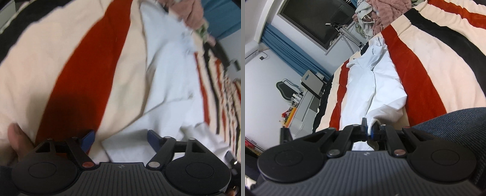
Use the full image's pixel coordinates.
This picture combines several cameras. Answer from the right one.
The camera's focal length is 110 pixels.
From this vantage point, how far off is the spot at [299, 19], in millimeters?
It's 1465 mm away.

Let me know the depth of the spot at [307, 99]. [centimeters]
149.2 cm, roughly.

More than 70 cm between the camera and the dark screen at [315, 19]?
Yes

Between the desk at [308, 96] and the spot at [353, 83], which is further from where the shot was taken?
The desk at [308, 96] is farther.

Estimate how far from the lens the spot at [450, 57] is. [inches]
The depth is 8.7 in.

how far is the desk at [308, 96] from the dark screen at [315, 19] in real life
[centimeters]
roughly 138.3 cm

